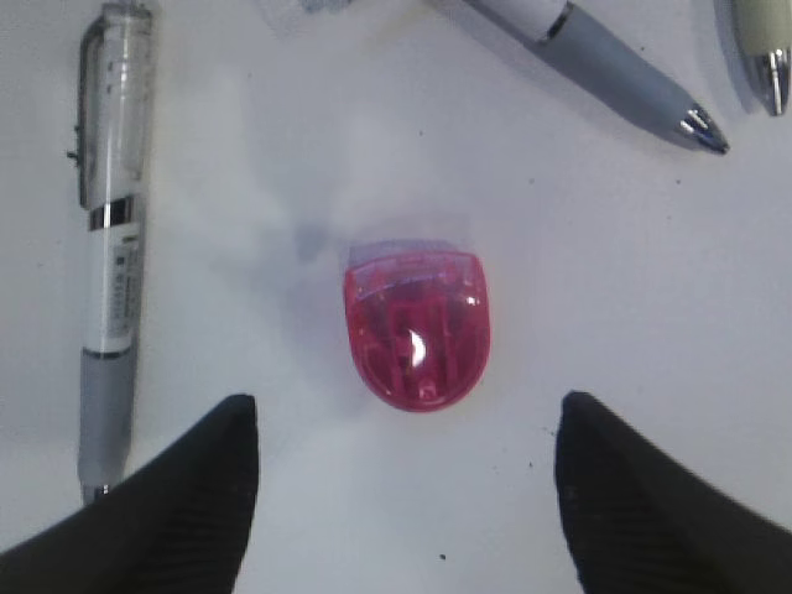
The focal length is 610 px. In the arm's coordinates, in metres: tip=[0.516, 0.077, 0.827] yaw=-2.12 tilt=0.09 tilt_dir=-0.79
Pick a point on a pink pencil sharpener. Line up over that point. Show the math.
Pink pencil sharpener: pixel (417, 324)
Spot straight below the gripper: (403, 363)
Error right in the image ~ 0.004 m
Error up in the image ~ 0.009 m
Image right, in the arm's axes = (cos(yaw), sin(yaw)) = (cos(-2.12), sin(-2.12)) = (-0.522, -0.853)
Image up, in the arm's axes = (-sin(yaw), cos(yaw)) = (0.853, -0.522)
Move = error right * image right + error up * image up = 0.004 * (-0.522, -0.853) + 0.009 * (0.853, -0.522) = (0.006, -0.008) m
Target = tip + move = (0.516, 0.077) + (0.006, -0.008) = (0.522, 0.069) m
Distance to move = sqrt(0.006**2 + (-0.008)**2) = 0.010 m
Lined up already (within 0.02 m)? 0.010 < 0.02, so yes
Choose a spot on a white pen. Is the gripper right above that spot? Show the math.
White pen: pixel (113, 248)
Spot straight below the gripper: (403, 363)
Error right in the image ~ -0.072 m
Error up in the image ~ 0.029 m
Image right, in the arm's axes = (cos(yaw), sin(yaw)) = (cos(-2.12), sin(-2.12)) = (-0.522, -0.853)
Image up, in the arm's axes = (-sin(yaw), cos(yaw)) = (0.853, -0.522)
Move = error right * image right + error up * image up = -0.072 * (-0.522, -0.853) + 0.029 * (0.853, -0.522) = (0.062, 0.046) m
Target = tip + move = (0.516, 0.077) + (0.062, 0.046) = (0.578, 0.123) m
Distance to move = sqrt(0.062**2 + 0.046**2) = 0.077 m
Lined up (within 0.02 m)? 0.077 >= 0.02, so no
